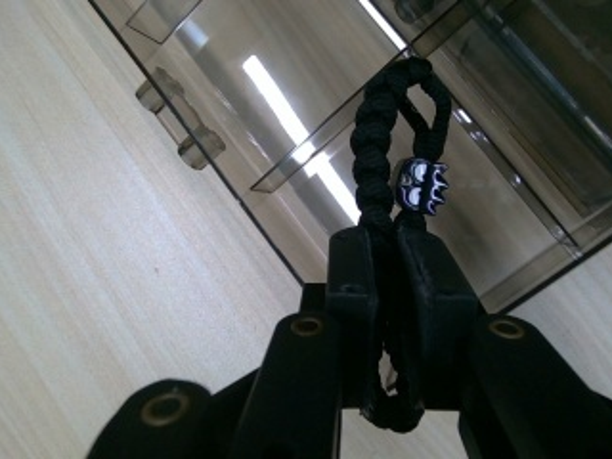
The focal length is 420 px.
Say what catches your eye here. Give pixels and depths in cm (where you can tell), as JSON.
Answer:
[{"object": "black braided cord", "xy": [391, 144]}, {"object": "small black-and-white bead", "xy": [423, 186], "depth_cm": 9.5}]

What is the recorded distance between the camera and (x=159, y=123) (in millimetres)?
178

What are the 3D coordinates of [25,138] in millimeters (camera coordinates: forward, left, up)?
(187, 119, 39)

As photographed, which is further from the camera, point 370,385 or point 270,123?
point 270,123

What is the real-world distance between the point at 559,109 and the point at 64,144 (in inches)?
7.95

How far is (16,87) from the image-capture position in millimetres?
189

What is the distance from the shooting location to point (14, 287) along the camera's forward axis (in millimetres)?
182

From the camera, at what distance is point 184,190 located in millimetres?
174

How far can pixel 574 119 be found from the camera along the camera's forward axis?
0.149 metres

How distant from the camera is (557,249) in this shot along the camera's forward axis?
14.8cm

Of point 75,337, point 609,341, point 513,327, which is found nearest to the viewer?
point 513,327

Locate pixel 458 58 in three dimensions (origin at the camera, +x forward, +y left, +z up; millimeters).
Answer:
(157, -59, 67)

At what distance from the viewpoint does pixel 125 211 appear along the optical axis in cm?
17.8

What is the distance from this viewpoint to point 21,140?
7.36 inches

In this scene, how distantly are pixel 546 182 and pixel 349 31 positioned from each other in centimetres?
9.7

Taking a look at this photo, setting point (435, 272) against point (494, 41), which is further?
point (494, 41)

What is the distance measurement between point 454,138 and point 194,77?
109 mm

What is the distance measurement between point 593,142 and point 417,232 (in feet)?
0.349
